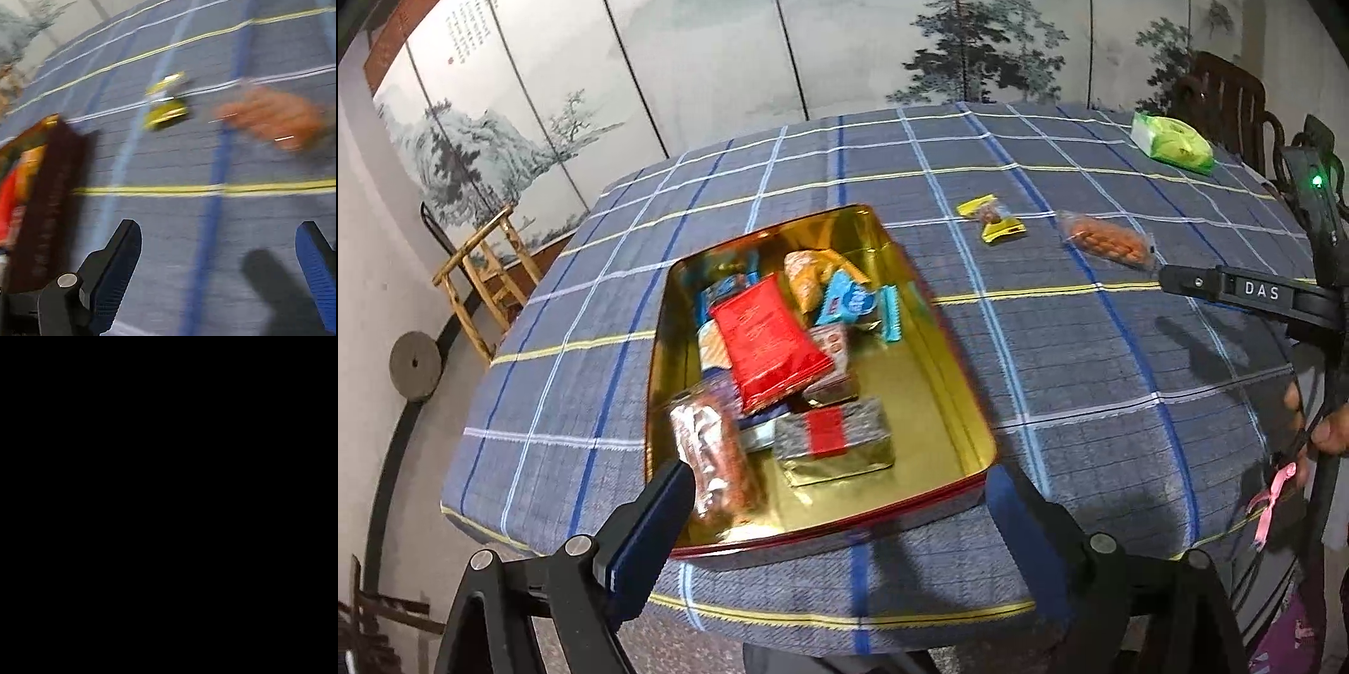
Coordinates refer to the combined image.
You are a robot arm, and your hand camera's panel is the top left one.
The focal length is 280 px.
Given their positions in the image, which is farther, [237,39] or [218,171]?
[237,39]

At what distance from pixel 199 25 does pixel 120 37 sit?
0.210m

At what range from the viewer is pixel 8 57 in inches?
66.48

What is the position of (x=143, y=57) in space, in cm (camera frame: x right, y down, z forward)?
(-4.0, -16.0, 38.7)

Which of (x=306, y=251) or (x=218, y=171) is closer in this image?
(x=306, y=251)

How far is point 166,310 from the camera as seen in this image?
164 millimetres

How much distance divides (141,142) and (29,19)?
165.4cm

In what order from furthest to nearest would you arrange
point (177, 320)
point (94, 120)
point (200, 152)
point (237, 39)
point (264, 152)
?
point (94, 120), point (237, 39), point (200, 152), point (264, 152), point (177, 320)

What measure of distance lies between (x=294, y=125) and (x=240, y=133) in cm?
5.4

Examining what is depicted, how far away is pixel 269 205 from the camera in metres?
0.166

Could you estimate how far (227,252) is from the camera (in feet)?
0.543

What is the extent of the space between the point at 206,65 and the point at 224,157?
13.3 cm

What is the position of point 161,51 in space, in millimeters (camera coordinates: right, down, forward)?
(-14, -164, 371)

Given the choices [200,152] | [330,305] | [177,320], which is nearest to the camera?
[330,305]

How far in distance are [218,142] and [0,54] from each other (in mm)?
2113

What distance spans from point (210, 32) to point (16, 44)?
1.800 m

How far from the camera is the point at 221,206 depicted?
0.185 metres

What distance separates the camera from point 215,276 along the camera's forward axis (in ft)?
0.526

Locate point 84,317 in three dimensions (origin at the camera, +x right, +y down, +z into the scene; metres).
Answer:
(-0.025, 0.042, 0.069)

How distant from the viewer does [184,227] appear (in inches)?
7.59

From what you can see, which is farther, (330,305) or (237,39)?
(237,39)

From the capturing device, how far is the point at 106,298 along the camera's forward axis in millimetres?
79

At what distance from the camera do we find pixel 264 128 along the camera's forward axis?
17.8 cm
